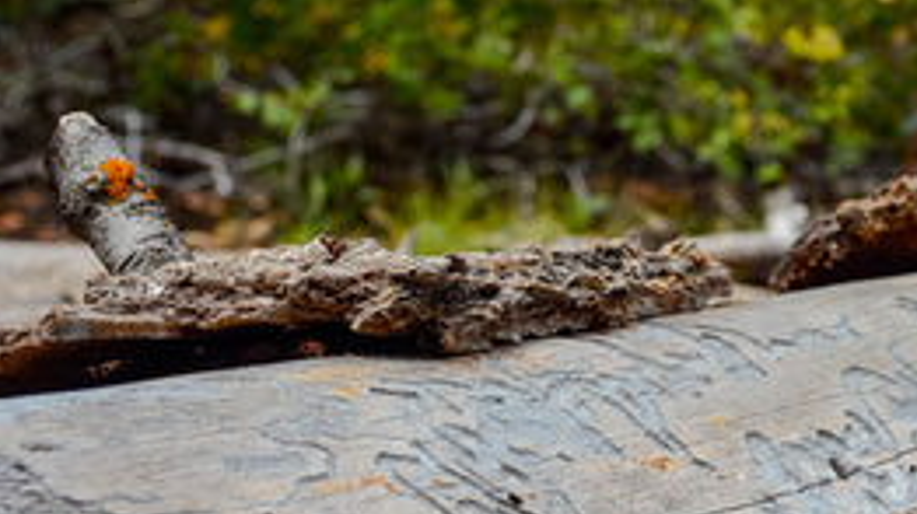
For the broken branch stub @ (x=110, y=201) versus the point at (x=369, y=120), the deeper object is the point at (x=369, y=120).
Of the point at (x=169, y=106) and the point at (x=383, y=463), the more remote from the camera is the point at (x=169, y=106).
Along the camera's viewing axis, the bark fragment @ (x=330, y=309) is 49.1 cm out.
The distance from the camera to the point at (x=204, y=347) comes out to 50.0 cm.
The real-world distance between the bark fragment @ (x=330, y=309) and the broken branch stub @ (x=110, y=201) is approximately 13.2 cm.
